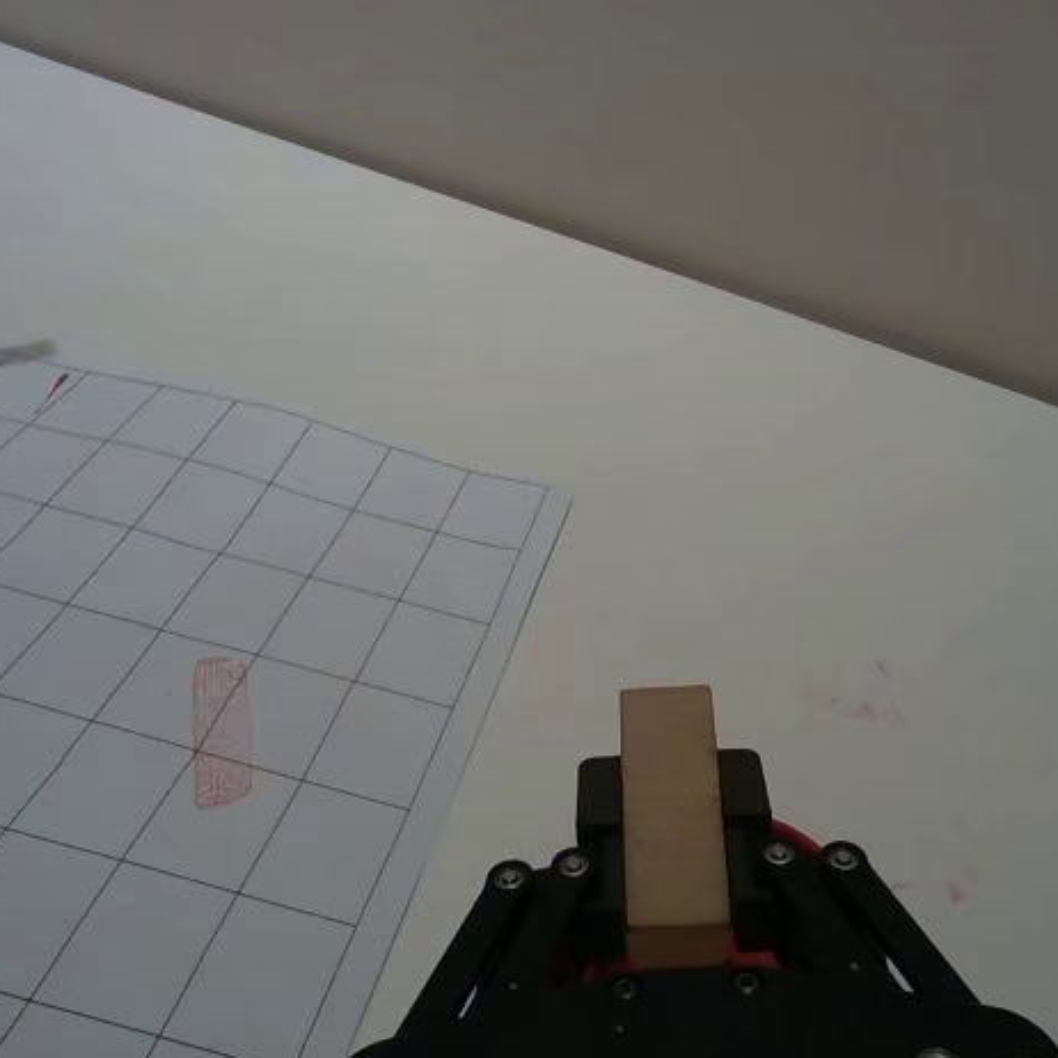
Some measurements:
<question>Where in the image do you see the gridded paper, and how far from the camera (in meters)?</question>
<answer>column 193, row 596, 0.243 meters</answer>
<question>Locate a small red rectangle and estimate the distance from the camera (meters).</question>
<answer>column 216, row 736, 0.221 meters</answer>
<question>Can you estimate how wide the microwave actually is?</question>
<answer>no microwave visible</answer>
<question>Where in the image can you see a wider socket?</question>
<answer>not in view</answer>
